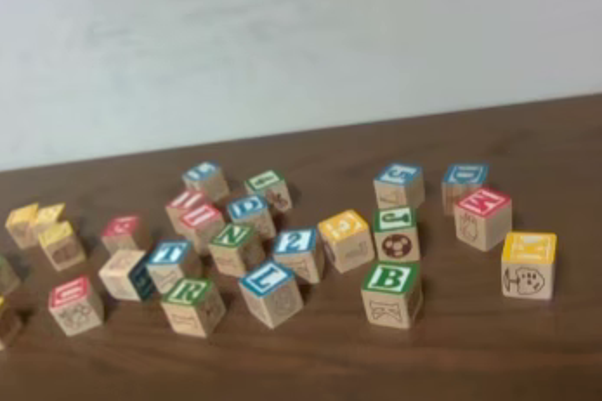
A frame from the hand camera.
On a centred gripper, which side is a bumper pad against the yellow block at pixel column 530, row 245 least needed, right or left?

left

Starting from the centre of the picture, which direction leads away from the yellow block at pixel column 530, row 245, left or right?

left

